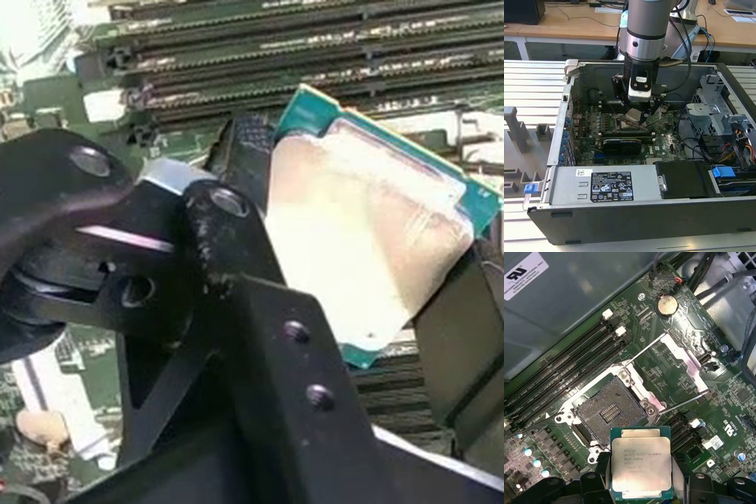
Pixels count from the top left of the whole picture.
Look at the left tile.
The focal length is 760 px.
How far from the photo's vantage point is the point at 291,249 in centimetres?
14.5

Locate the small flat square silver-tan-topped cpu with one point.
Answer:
[374,249]

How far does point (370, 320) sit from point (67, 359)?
132 mm

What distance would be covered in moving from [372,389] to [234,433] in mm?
181

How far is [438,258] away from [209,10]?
0.301ft

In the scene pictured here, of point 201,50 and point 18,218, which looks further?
point 201,50

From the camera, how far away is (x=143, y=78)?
0.653ft

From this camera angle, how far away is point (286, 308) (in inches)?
3.54

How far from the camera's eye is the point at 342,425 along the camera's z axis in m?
0.07

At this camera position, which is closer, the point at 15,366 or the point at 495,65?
the point at 495,65

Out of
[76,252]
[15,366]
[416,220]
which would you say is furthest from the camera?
[15,366]

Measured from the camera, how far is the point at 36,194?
0.308ft

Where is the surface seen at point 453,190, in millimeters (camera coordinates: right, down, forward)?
(38, -11, 138)

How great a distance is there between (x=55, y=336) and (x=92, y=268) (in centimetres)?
1.0

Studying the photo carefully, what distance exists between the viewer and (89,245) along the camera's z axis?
102 mm

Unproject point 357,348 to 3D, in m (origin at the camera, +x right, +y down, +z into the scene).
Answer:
(0.022, 0.020, 0.158)

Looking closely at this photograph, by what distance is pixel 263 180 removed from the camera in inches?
4.95

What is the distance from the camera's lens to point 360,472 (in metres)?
0.07
